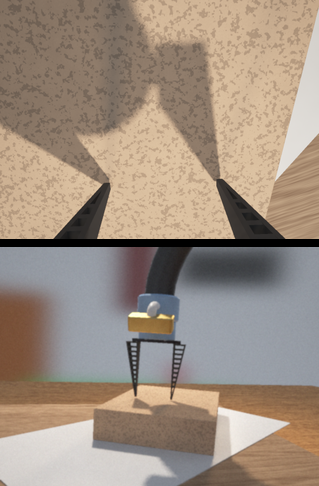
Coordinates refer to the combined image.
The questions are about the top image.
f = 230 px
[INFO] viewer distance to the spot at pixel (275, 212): 207 millimeters
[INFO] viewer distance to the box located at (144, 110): 124 millimeters
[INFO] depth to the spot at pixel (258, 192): 141 millimeters
